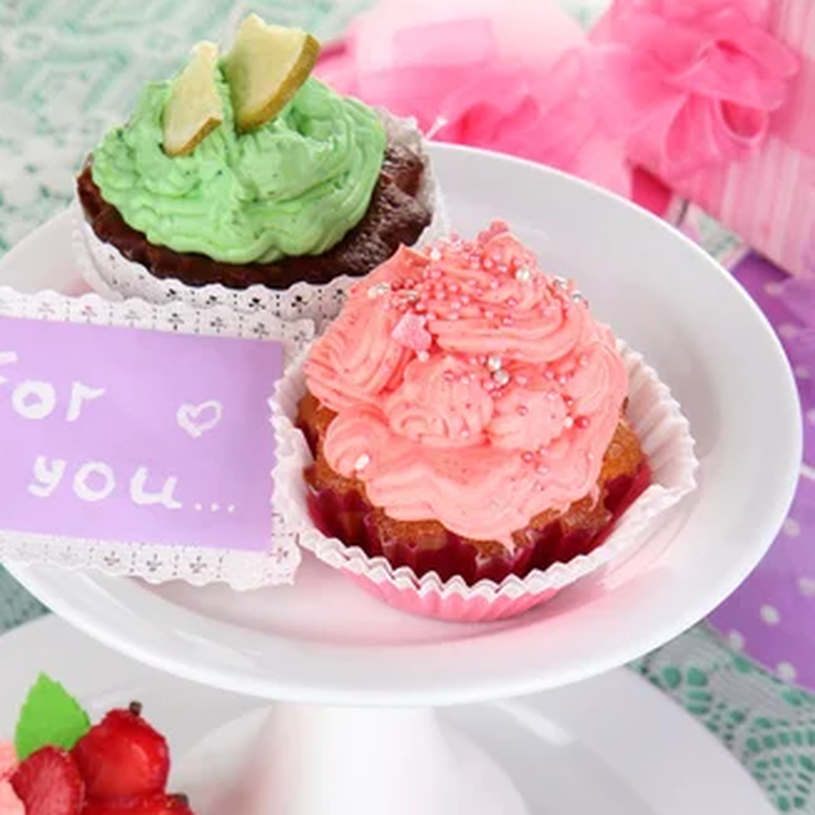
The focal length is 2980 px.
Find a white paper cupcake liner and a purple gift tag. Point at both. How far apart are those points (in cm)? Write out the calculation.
White paper cupcake liner: pixel (512, 591), depth ≈ 53.4 cm
Purple gift tag: pixel (83, 437), depth ≈ 53.9 cm
Offset in the image plane ≈ 8.2 cm
Depth offset = 53.9 - 53.4 = 0.5 cm
Straight-line distance = sqrt(offset in the image plane^2 + depth offset^2) = sqrt(8.2^2 + 0.5^2) = 8.2 cm
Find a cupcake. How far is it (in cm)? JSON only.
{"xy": [474, 427], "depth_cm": 51.7}
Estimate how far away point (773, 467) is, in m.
0.55
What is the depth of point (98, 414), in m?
0.54
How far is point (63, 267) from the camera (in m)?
0.59
